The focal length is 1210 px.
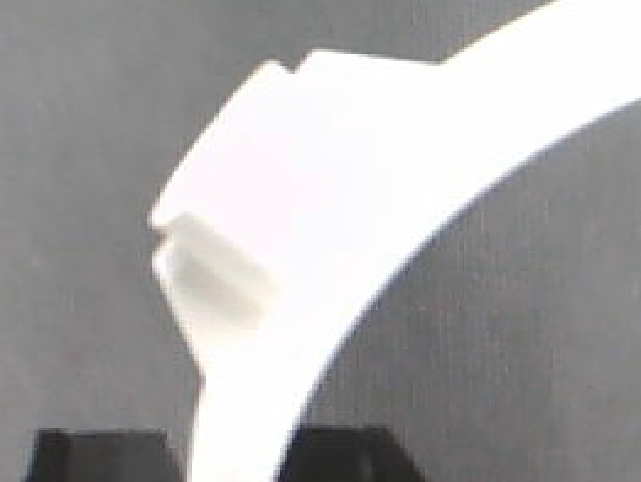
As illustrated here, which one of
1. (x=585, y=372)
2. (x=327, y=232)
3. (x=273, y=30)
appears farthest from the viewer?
(x=273, y=30)

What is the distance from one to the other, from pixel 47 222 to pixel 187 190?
0.825 feet

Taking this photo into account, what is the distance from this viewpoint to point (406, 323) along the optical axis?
334mm

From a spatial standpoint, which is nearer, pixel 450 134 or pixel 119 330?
pixel 450 134

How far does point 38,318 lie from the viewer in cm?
33.8

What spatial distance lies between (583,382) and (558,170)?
0.06 metres

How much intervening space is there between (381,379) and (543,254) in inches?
2.19

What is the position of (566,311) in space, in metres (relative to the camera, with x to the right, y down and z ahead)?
(0.065, 0.018, 0.333)

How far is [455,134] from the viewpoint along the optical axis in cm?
9.5

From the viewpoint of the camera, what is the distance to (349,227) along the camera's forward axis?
0.09 metres

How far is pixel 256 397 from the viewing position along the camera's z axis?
0.310 feet

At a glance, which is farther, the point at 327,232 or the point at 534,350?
the point at 534,350

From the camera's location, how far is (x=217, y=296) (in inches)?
3.98

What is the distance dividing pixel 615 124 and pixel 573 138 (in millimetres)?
12

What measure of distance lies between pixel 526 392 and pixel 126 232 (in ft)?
0.39

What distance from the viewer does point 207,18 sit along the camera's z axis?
357mm

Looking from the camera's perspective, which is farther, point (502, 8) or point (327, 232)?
point (502, 8)

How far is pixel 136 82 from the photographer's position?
1.158ft

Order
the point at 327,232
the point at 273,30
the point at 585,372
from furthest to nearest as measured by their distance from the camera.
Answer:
the point at 273,30 → the point at 585,372 → the point at 327,232

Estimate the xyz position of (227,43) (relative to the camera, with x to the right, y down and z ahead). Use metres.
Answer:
(-0.027, -0.058, 0.355)

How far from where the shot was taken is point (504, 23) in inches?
13.89

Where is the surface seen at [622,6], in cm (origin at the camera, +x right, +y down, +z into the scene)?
(2.4, -1.9, 10.0)
